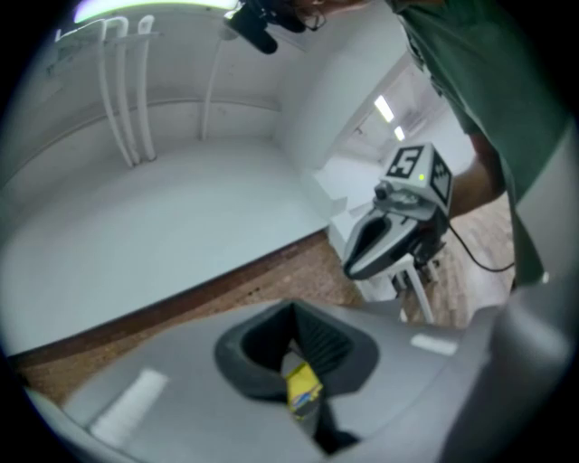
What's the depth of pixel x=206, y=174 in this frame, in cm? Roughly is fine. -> I'd estimate 117 cm.
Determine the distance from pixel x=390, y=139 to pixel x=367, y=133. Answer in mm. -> Close to 2072 mm.
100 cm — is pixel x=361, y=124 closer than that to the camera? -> No.
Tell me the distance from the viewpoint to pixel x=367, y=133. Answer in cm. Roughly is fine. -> Its depth is about 330 cm.
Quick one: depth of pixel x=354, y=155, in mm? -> Roughly 3743 mm from the viewpoint.
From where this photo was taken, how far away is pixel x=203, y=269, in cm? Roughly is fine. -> 83 cm.
